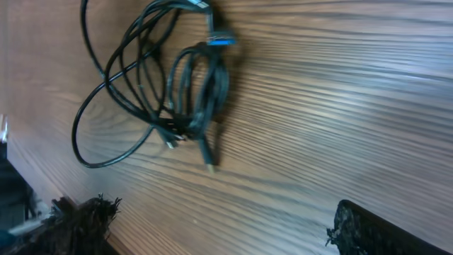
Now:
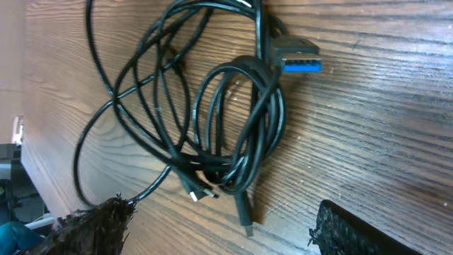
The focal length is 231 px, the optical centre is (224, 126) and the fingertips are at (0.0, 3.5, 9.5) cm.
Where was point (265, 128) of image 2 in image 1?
[213, 89]
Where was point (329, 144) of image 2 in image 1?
[261, 101]
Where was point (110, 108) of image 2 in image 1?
[102, 89]
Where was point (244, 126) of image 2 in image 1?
[199, 88]
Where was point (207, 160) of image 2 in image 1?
[178, 120]
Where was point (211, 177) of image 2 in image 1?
[181, 131]
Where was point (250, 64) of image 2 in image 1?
[203, 47]
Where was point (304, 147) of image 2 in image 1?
[245, 105]
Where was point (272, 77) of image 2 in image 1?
[216, 55]
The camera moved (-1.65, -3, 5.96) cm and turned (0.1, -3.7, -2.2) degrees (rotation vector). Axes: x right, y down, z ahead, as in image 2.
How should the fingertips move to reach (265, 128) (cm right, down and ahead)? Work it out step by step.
Same point in image 1: (213, 89)
Lens distortion: small
With the camera's turn undone = (213, 89) rotated by (-0.1, 3.7, 2.2) degrees = (229, 89)
Parallax in y = 89 − 128 = -39 px
Pixels from centre = 89 − 126 = -37 px
Depth = (focal length × move down − pixels from centre × move ahead) / parallax = (231 × (-3) − (-37) × 5.96) / (-39) = (-693 − (-220.52)) / (-39) = -472.48 / (-39) = 12.1 cm
Right of the camera = (x − centre x) × depth / focal length = (265 − 224) × 12.1 / 231 = 2.1 cm
Down from the camera = (y − centre y) × depth / focal length = (128 − 126) × 12.1 / 231 = 0.1 cm
Offset = (right, down, depth) − fingertips = (2.1, 0.1, 12.1) − (0.0, 3.5, 9.5) = (2.1, -3.4, 2.6) cm
Between the fingers? no
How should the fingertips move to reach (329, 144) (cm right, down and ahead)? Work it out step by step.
Same point in image 1: (261, 101)
Lens distortion: small
With the camera's turn undone = (261, 101) rotated by (-0.1, 3.7, 2.2) degrees = (277, 103)
Parallax in x = 277 − 329 = -52 px
Pixels from centre = 277 − 224 = 53 px
Depth = (focal length × move right − pixels from centre × move ahead) / parallax = (231 × (-1.65) − 53 × 5.96) / (-52) = (-381.15 − 315.88) / (-52) = -697.03 / (-52) = 13.4 cm
Right of the camera = (x − centre x) × depth / focal length = (329 − 224) × 13.4 / 231 = 6.1 cm
Down from the camera = (y − centre y) × depth / focal length = (144 − 126) × 13.4 / 231 = 1.0 cm
Offset = (right, down, depth) − fingertips = (6.1, 1.0, 13.4) − (0.0, 3.5, 9.5) = (6.1, -2.5, 3.9) cm
Between the fingers? no
